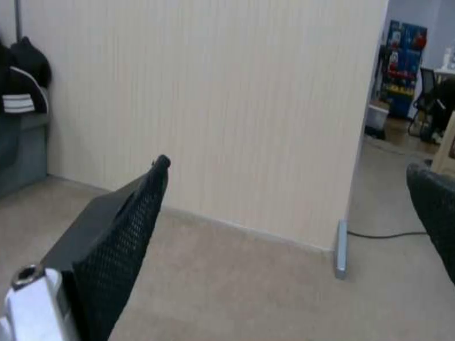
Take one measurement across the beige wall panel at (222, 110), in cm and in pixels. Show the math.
Actual span ≈ 118.6 cm
Edge pixels: (53, 110), (364, 110)
Apparent span = 364 − 53 = 311 px
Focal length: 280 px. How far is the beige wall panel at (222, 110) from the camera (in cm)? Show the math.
Distance = focal length × actual span / apparent span = 280 × 118.6 / 311 = 106.8 cm
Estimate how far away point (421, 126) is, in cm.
480.6
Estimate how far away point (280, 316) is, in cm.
75.8
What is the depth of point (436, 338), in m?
0.796
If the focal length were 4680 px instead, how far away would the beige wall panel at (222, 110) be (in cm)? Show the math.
Distance = focal length × actual span / apparent span = 4680 × 118.6 / 311 = 1784.7 cm
